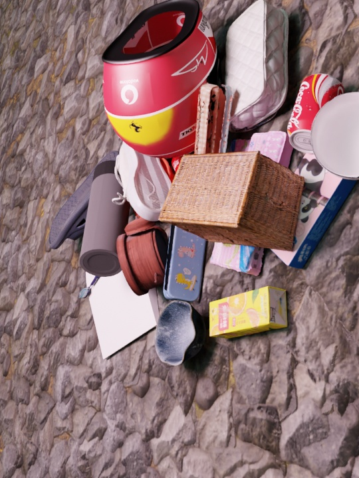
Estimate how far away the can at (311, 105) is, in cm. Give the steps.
Edges: (329, 75), (292, 147)
Actual span across the line of sight ≈ 11.6 cm
Span in the image = √((329 − 292)² + (147 − 75)²) = 81 px
Focal length ≈ 610 px
Distance from the camera = focal length × actual span / span in the image = 610 × 11.6 / 81 = 87.4 cm
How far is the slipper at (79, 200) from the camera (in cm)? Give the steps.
Edges: (116, 151), (49, 249)
Actual span across the line of sight ≈ 27.4 cm
Span in the image = √((116 − 49)² + (249 − 151)²) = 119 px
Distance from the camera = focal length × actual span / span in the image = 610 × 27.4 / 119 = 140.5 cm
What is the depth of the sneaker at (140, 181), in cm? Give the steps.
Edges: (163, 158), (142, 218)
Actual span across the line of sight ≈ 11.9 cm
Span in the image = √((163 − 142)² + (218 − 158)²) = 64 px
Distance from the camera = focal length × actual span / span in the image = 610 × 11.9 / 64 = 113.4 cm
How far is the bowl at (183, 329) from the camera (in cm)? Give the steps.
Edges: (177, 300), (177, 365)
Actual span across the line of sight ≈ 11.1 cm
Span in the image = 365 − 300 = 65 px
Distance from the camera = focal length × actual span / span in the image = 610 × 11.1 / 65 = 104.2 cm
